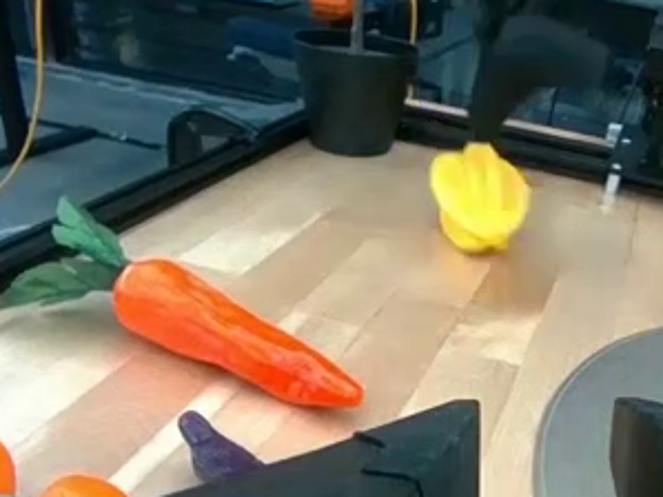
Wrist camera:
1. What distance is pixel column 468, row 222 from the camera at (inches)? Answer in JSON.
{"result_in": 20.6}
2. Estimate how far from the lens pixel column 364, row 185 is. I need it in inches. Answer in JSON.
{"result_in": 26.4}
3. Find the depth of pixel column 389, row 282. I need it in inches. Answer in JSON.
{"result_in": 19.5}
4. Tell me the distance from the viewpoint to pixel column 493, row 453. I need it in inches. Answer in JSON.
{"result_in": 13.2}
5. Farther one, pixel column 198, row 444 or pixel column 644, row 453? Answer in JSON.
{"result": "pixel column 198, row 444"}
6. From where this photo was taken, how far away is pixel column 597, row 367 (inches)? Answer in JSON.
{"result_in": 15.9}
7. I want to know how far pixel column 364, row 185 is from pixel column 389, row 282. I need it in inches. Answer in JSON.
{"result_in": 7.7}
